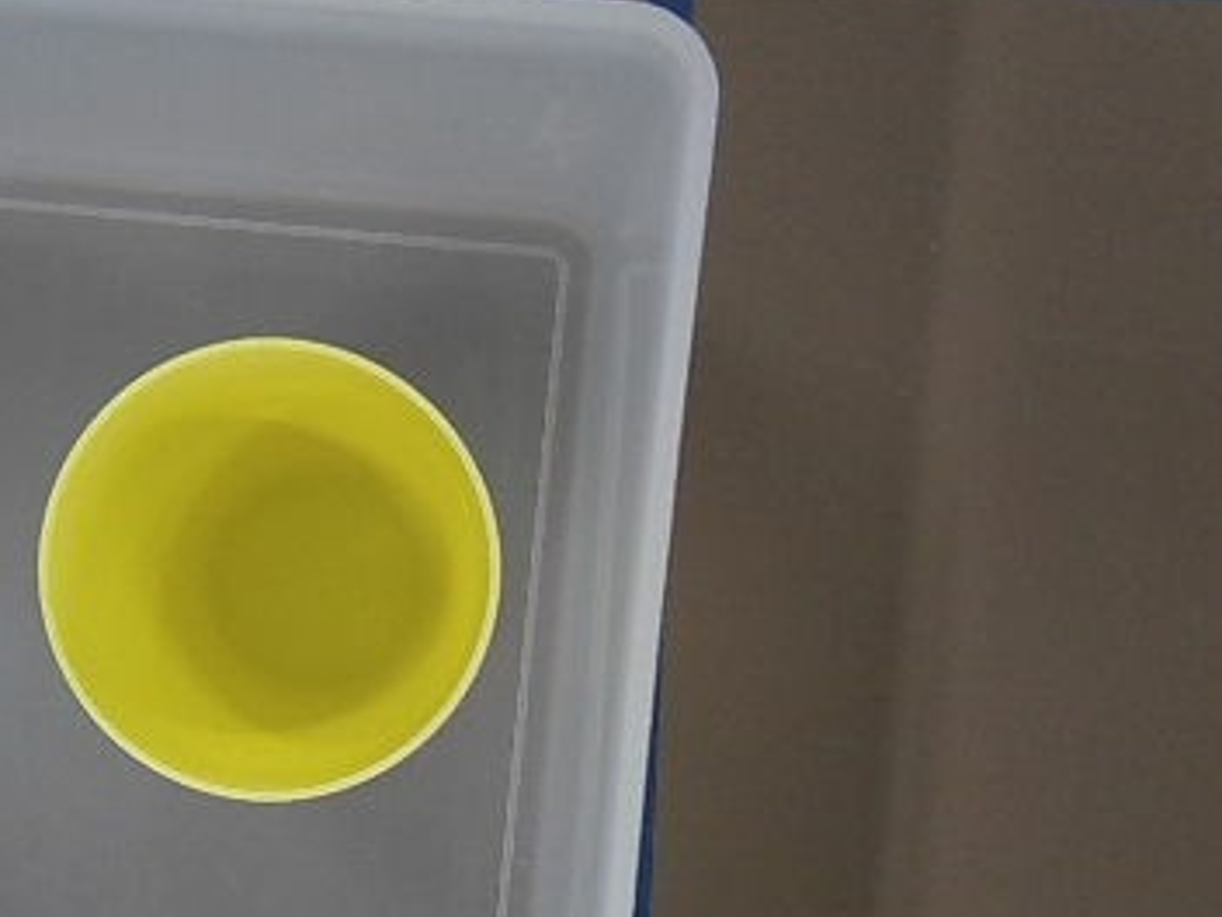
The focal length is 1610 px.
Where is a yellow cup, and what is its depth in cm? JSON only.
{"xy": [272, 533], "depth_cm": 34.6}
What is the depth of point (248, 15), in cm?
25.6
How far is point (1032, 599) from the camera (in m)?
0.347
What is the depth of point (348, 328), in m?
0.349
